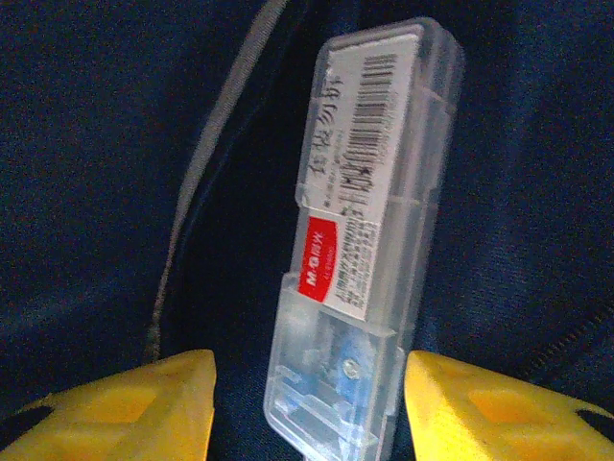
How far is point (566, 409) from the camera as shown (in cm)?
6.3

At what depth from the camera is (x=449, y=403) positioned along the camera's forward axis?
66 mm

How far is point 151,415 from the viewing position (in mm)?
62

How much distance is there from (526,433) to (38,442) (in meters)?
0.074

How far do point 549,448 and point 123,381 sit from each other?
0.250 feet

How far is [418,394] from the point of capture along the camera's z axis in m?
0.083

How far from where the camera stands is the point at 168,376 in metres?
0.076

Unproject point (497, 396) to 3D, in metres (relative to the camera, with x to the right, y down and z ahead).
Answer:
(0.036, 0.032, 0.071)

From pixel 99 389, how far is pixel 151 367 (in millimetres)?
11

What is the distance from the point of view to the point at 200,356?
85mm

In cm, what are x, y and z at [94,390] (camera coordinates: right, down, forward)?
(-4.1, 3.1, 7.0)

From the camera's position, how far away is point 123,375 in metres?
0.077

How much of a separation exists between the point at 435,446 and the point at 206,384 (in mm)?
50

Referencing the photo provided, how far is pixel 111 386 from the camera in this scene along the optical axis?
0.234ft
